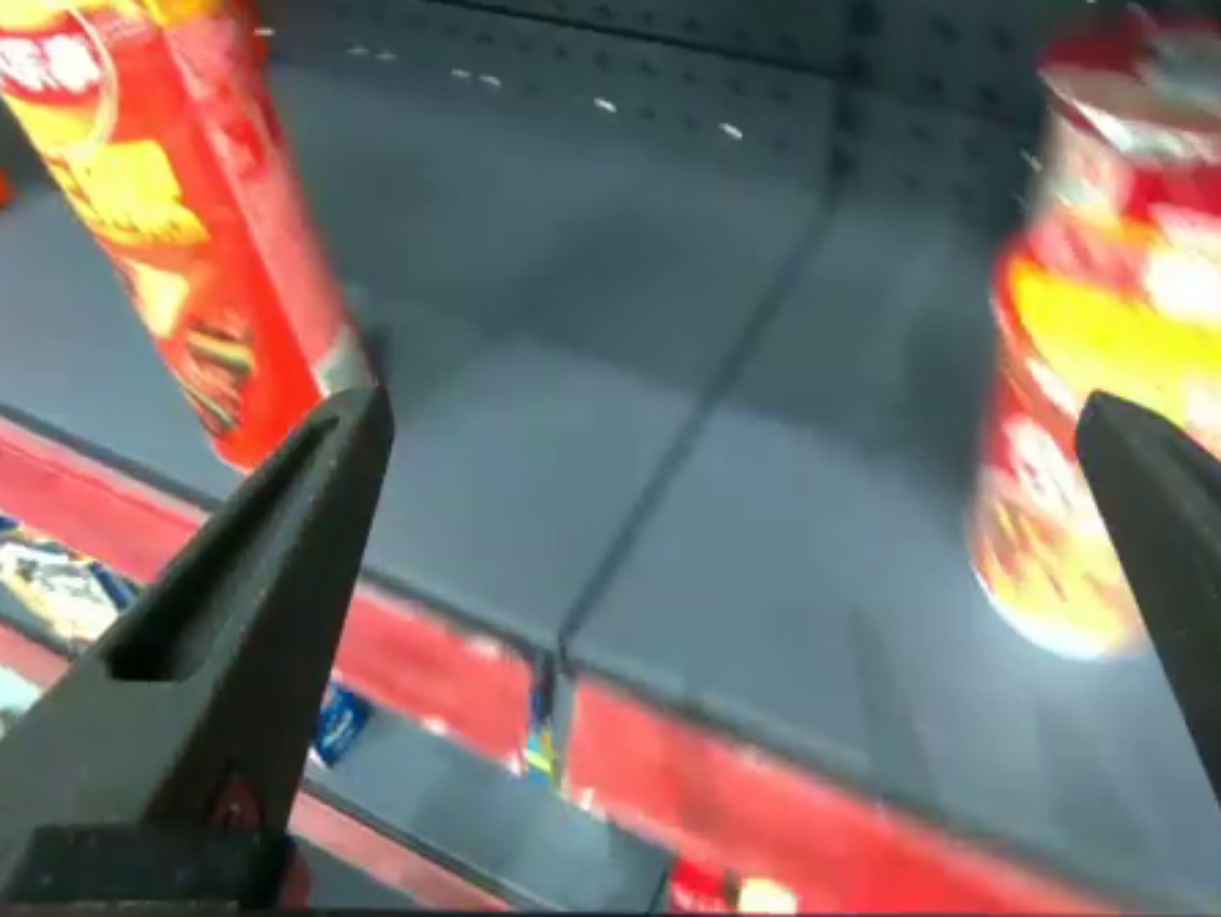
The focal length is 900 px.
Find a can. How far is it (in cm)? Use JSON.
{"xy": [165, 209], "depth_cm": 25.5}
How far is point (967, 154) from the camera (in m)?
0.444
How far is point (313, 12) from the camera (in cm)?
55.5
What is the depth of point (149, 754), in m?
0.069
